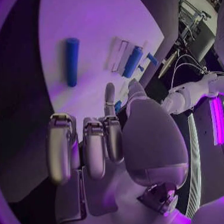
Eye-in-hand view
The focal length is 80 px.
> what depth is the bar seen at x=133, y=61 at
The depth is 15.4 cm.
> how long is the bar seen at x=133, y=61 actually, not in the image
About 6.2 cm, I think.
